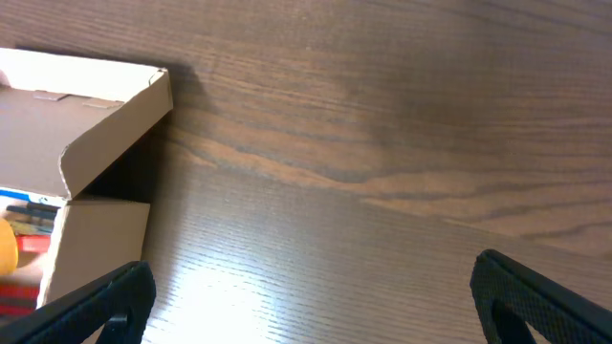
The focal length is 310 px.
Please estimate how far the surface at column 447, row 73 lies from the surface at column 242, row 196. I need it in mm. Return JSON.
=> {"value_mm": 224}
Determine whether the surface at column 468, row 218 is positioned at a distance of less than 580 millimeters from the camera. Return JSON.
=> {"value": true}
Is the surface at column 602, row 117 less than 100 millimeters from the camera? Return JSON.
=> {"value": false}
